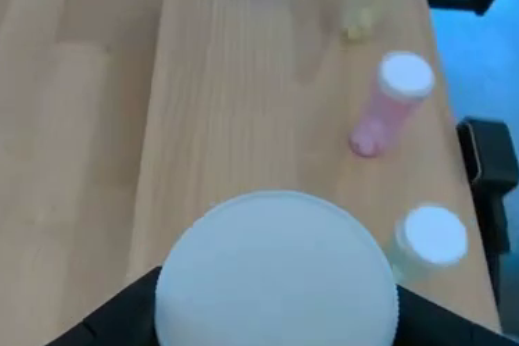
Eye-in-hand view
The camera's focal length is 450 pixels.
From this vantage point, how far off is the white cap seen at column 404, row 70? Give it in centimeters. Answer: roughly 22.3 cm
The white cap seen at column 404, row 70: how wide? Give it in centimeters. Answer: roughly 2.7 cm
